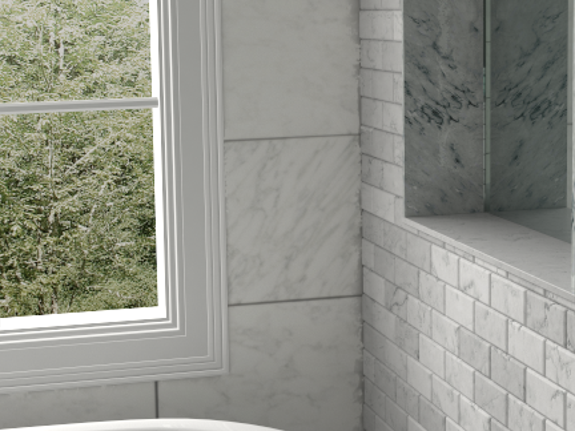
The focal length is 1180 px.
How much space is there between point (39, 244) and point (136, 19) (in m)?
1.62

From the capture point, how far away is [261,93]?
8.86 feet

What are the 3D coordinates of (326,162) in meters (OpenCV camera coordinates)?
(0.09, -0.12, 2.77)

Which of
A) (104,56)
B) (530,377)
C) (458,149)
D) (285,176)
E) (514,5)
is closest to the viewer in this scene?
(530,377)

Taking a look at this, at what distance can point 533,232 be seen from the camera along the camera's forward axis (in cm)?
238

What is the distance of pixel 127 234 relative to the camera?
25.8 feet

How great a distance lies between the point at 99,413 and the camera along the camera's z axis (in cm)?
272

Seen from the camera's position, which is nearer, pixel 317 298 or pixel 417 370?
pixel 417 370

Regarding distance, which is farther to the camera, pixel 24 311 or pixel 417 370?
pixel 24 311

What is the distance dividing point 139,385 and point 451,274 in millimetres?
818

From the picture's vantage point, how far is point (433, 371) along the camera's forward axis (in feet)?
8.11

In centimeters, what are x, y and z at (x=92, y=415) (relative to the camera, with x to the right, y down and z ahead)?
(-45, 46, 272)

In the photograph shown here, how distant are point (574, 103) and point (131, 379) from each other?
4.30 ft

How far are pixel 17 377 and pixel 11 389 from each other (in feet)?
0.10

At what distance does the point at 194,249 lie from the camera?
272 centimetres

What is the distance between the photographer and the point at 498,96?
2.50 metres

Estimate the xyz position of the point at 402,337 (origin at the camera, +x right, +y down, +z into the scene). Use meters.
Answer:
(0.25, 0.26, 2.62)

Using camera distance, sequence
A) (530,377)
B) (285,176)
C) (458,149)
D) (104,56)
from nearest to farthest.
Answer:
1. (530,377)
2. (458,149)
3. (285,176)
4. (104,56)

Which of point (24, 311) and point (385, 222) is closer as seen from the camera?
point (385, 222)

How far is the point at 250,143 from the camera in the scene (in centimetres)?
272

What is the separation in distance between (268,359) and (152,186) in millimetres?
5146

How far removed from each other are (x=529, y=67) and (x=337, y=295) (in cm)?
76

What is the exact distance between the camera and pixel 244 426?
247 cm
